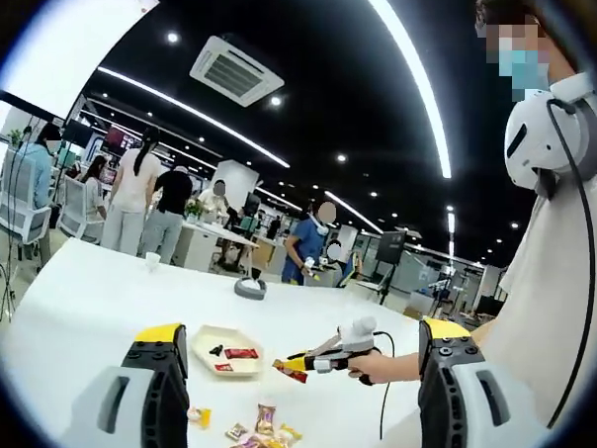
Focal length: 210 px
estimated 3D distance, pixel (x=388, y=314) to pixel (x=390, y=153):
2.42 m
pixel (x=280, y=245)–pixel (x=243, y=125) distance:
2.84 m
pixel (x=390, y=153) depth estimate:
2.92 m
